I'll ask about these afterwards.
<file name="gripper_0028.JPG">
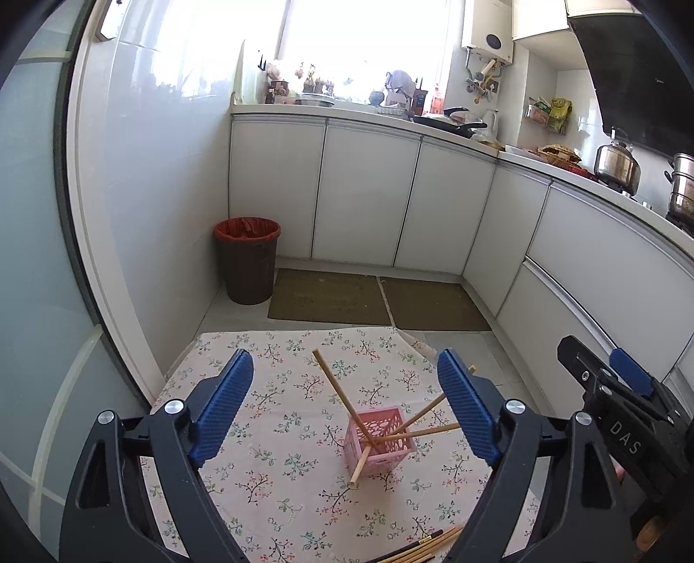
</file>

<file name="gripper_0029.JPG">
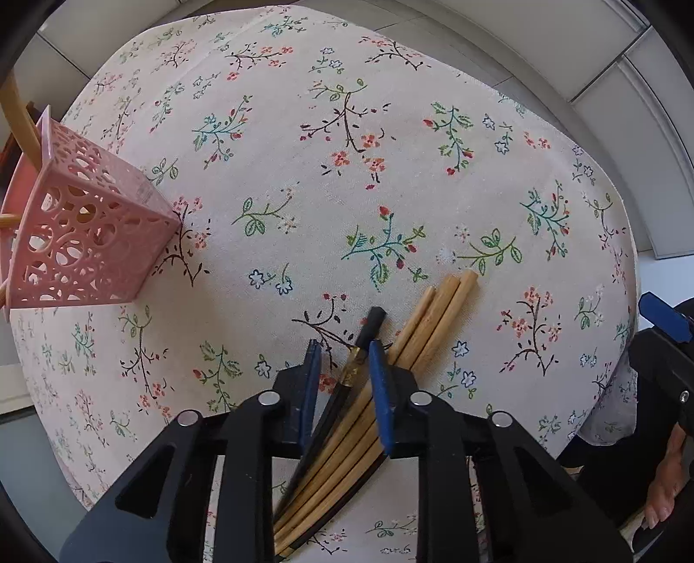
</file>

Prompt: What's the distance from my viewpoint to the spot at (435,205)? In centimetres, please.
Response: 13.3 cm

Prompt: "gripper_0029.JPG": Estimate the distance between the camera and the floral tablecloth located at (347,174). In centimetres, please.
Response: 13.4 cm

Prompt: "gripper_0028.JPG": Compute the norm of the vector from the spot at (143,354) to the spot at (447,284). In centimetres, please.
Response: 139.3 cm

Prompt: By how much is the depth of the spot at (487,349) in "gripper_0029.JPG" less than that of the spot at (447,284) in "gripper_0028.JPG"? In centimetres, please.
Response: 127.6 cm

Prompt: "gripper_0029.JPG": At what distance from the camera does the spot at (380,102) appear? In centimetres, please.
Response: 13.6 cm

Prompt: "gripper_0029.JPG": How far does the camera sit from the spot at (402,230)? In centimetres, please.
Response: 13.3 cm

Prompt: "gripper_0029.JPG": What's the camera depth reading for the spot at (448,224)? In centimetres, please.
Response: 13.2 cm

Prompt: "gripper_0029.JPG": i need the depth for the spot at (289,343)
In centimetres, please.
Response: 13.1 cm

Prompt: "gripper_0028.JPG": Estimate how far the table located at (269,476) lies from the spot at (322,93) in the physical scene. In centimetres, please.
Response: 174.8 cm

